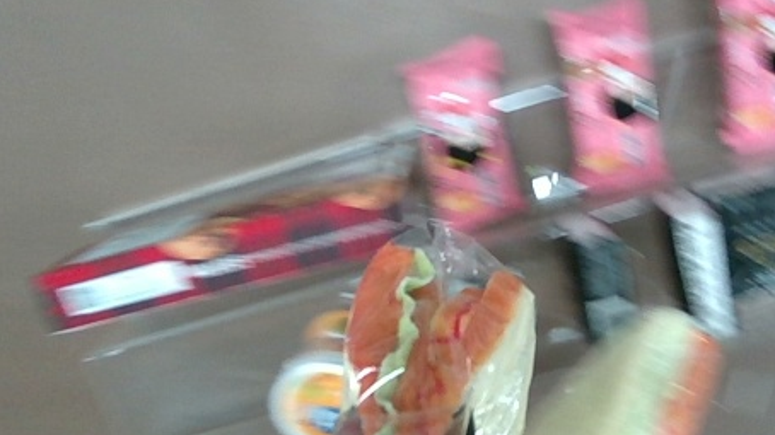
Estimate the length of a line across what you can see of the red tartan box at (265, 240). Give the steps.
Real span: about 23.4 cm
Opposite edges: (39, 294), (403, 208)
Span in the image = sqrt((403 - 39)^2 + (294 - 208)^2) = 374 px
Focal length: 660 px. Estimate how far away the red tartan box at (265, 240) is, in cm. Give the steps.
Depth = focal length * real span / span in the image = 660 * 23.4 / 374 = 41.3 cm
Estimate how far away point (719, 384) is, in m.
0.542
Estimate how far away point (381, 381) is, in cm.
15.2
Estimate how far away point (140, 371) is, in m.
0.535
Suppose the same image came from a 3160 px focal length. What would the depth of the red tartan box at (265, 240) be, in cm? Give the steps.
Depth = focal length * real span / span in the image = 3160 * 23.4 / 374 = 197.7 cm
